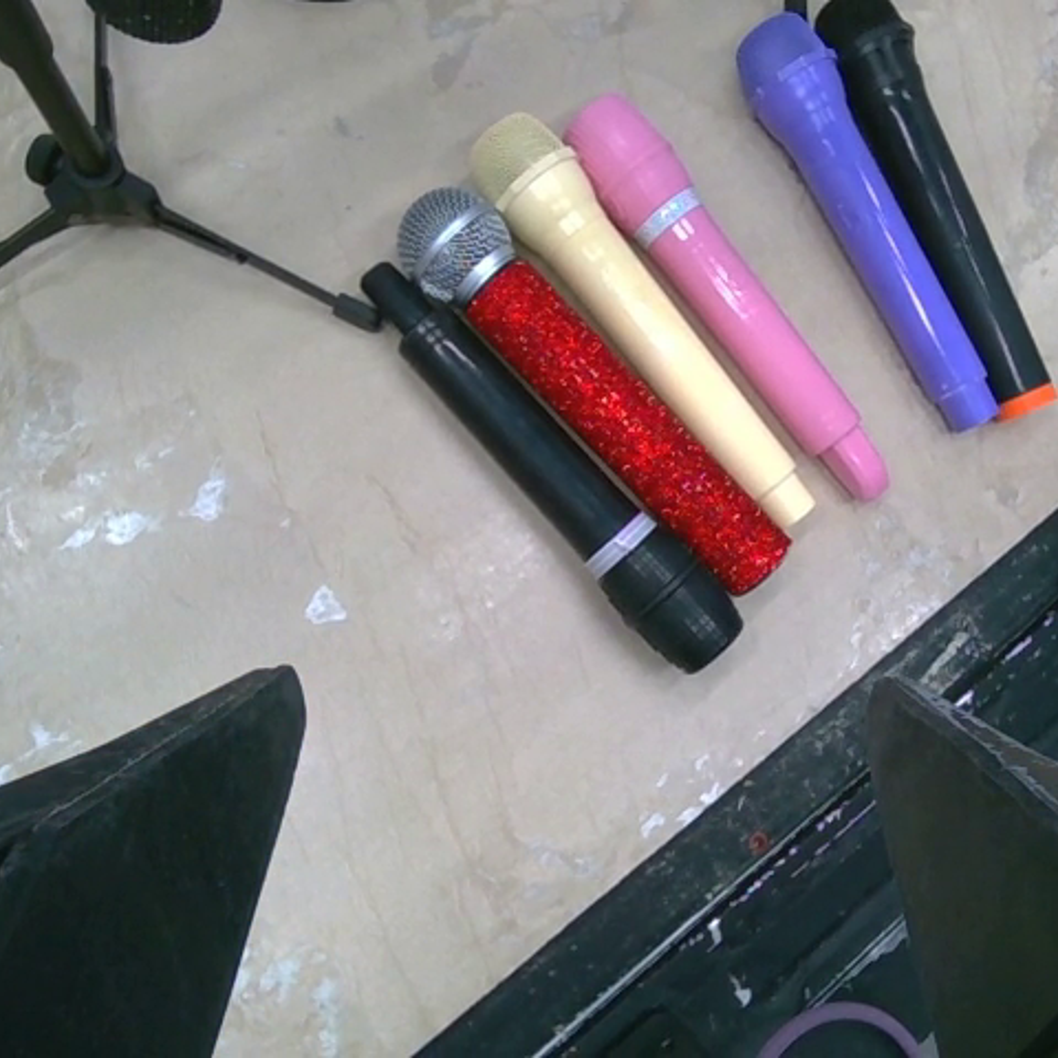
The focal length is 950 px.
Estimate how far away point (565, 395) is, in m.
0.430
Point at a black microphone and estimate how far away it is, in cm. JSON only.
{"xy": [660, 585], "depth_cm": 41.9}
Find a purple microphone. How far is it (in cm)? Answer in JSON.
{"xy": [790, 65], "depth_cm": 47.2}
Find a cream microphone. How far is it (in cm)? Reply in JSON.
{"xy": [523, 164], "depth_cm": 43.1}
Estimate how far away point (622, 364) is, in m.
0.457
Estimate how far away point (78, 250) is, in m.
0.423
